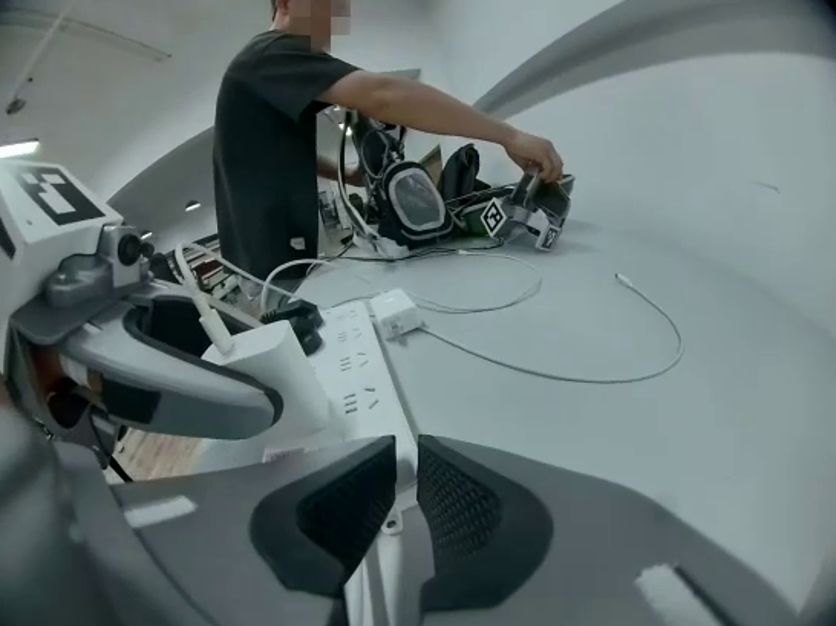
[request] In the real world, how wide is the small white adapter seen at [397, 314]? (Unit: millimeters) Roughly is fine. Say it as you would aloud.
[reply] forty-three millimetres
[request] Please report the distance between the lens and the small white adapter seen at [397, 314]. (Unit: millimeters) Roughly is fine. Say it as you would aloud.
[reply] two hundred forty-five millimetres
